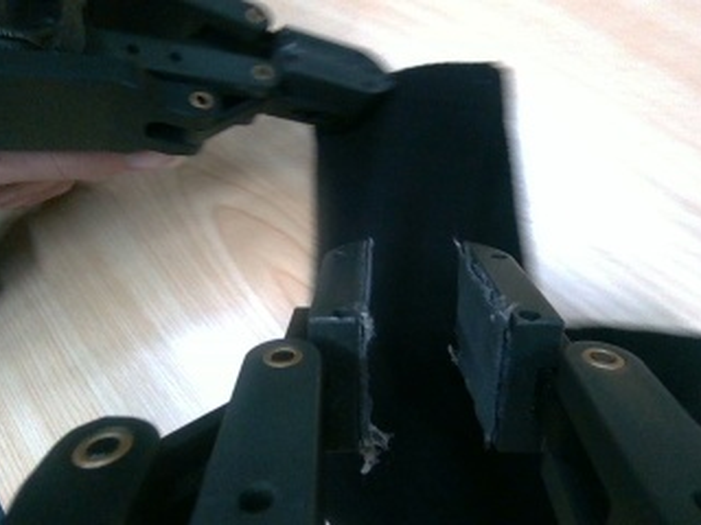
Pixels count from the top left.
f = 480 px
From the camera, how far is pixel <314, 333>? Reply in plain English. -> Looks like 75 mm.
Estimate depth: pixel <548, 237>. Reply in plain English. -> Roughly 156 mm.
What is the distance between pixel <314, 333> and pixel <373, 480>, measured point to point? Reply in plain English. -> About 80 mm.
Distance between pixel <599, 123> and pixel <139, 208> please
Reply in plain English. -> 181 mm
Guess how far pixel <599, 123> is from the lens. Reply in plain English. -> Depth: 165 mm.
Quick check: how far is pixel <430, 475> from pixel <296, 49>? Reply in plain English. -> 131 mm or so.
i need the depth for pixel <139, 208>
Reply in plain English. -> Close to 200 mm.
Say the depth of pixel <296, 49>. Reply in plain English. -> I'd say 146 mm.
